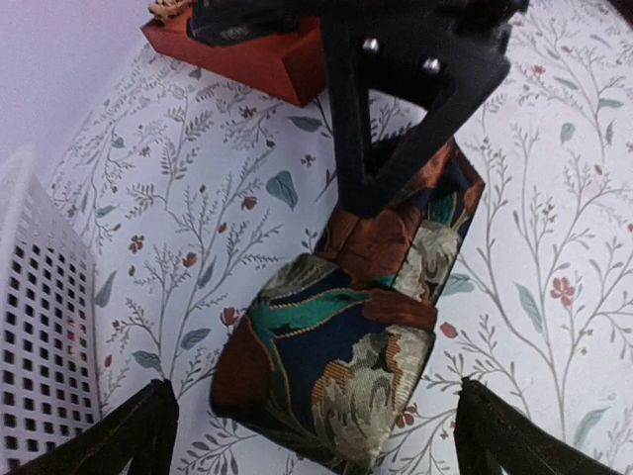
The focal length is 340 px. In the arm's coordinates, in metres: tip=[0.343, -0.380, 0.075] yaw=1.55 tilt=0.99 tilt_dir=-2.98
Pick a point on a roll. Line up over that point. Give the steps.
Roll: pixel (332, 361)
Going straight down, the gripper lands at: (315, 403)
Error right in the picture: about 0.006 m
Error up in the picture: about 0.013 m
Picture right, in the arm's axes = (cos(yaw), sin(yaw)) = (cos(1.55), sin(1.55)) = (0.021, 1.000)
Picture up, in the arm's axes = (-sin(yaw), cos(yaw)) = (-1.000, 0.021)
Move = error right * picture right + error up * picture up = 0.006 * (0.021, 1.000) + 0.013 * (-1.000, 0.021) = (-0.013, 0.006) m
Goal = tip + move = (0.343, -0.380) + (-0.013, 0.006) = (0.330, -0.374) m
Length of the move = sqrt((-0.013)^2 + 0.006^2) = 0.014 m
Lined up before the move (within 0.02 m)? 0.014 < 0.02, so yes
